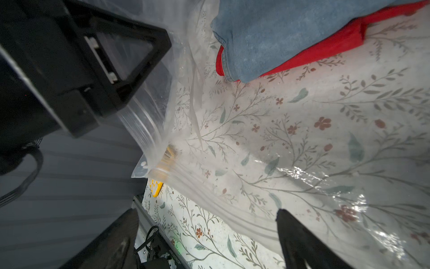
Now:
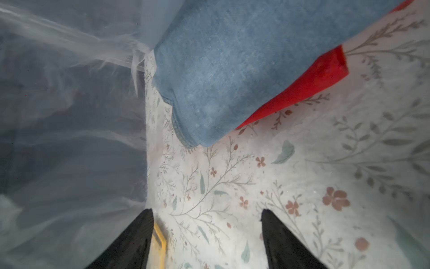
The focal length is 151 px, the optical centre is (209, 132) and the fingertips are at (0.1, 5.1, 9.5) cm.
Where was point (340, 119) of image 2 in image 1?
[345, 77]
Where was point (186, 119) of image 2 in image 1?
[236, 54]
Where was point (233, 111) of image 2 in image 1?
[281, 49]
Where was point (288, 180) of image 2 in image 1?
[295, 113]
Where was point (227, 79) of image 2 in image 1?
[286, 26]
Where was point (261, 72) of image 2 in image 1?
[312, 24]
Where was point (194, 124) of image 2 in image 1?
[243, 58]
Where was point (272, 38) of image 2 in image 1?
[328, 2]
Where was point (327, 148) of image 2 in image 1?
[330, 94]
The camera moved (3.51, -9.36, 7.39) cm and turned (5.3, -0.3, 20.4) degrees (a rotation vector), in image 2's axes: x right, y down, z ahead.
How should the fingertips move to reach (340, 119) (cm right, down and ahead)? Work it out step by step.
In image 1: (345, 77)
Lens distortion: small
With the camera's turn undone = (345, 77) rotated by (-5.3, 0.3, -20.4) degrees = (316, 50)
Shift in y = 50 - 119 = -69 px
Pixels from centre = 50 - 132 = -82 px
Depth = (focal length * move down - pixels from centre * move ahead) / shift = (151 * (-9.36) - (-82) * 7.39) / (-69) = (-1413.36 - (-605.98)) / (-69) = -807.38 / (-69) = 11.7 cm
Right of the camera = (x - centre x) * depth / focal length = (340 - 209) * 11.7 / 151 = 10.2 cm
Down from the camera = (y - centre y) * depth / focal length = (119 - 132) * 11.7 / 151 = -1.0 cm
From the fingertips = (right, down, depth) - fingertips = (10.2, -1.0, 11.7) - (0.1, 5.1, 9.5) = (10.1, -6.1, 2.2) cm
Between the fingers? no
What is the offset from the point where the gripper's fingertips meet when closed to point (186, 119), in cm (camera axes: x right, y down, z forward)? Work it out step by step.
In image 1: (236, 54)
Lens distortion: small, but non-square pixels can throw off triangulation
Depth by eye ~ 17.8 cm
Right of the camera = (x - centre x) * depth / focal length = (186 - 209) * 17.8 / 151 = -2.7 cm
Down from the camera = (y - centre y) * depth / focal length = (119 - 132) * 17.8 / 151 = -1.5 cm
From the fingertips = (right, down, depth) - fingertips = (-2.7, -1.5, 17.8) - (0.1, 5.1, 9.5) = (-2.8, -6.6, 8.3) cm
Between the fingers? no
